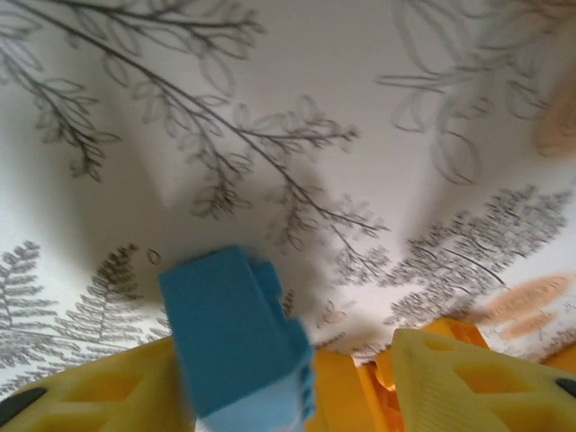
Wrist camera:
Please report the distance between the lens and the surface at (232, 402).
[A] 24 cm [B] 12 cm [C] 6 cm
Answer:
[C]
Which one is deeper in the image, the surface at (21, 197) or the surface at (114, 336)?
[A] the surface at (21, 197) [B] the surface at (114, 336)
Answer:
[B]
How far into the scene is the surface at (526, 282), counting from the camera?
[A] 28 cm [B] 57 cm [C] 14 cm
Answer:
[C]
